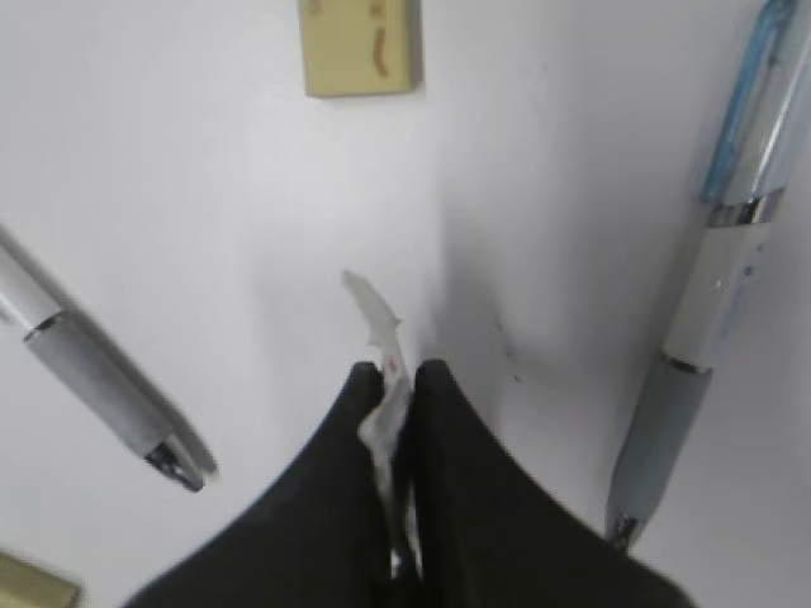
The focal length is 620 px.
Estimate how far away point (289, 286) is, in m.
0.146
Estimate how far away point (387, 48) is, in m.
0.120
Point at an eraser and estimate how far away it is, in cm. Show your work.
Location: (356, 41)
Opposite edges: (303, 48), (412, 48)
Span in pixels = 412 - 303 = 109 px
Real span ≈ 2.1 cm
Distance from the camera = focal length * real span / span in pixels = 620 * 2.1 / 109 = 11.9 cm
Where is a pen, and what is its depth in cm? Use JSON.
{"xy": [60, 341], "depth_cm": 14.4}
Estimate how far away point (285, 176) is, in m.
0.139
